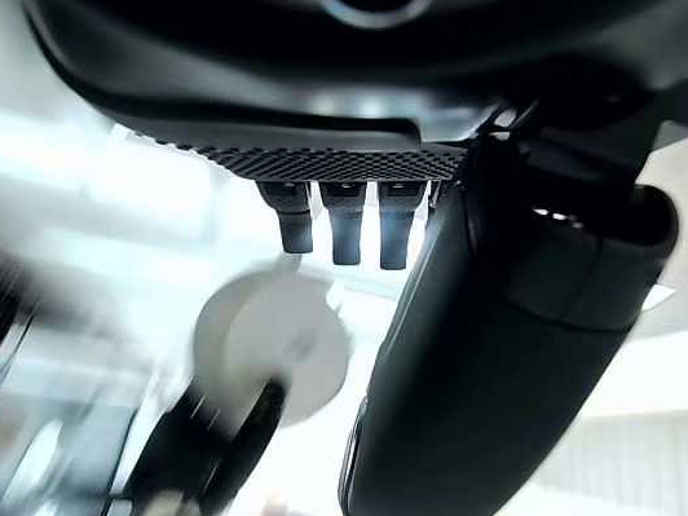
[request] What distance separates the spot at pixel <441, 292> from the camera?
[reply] Around 2.5 in.
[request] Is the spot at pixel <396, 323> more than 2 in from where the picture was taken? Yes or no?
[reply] Yes.
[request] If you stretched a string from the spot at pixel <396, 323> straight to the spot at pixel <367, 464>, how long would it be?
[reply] Around 1.2 in.
